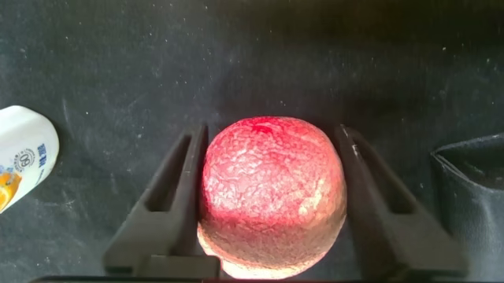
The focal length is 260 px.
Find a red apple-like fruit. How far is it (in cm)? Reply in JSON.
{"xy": [272, 196], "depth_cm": 9.0}
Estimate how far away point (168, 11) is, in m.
0.109
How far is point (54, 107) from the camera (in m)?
0.131
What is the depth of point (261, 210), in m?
0.089
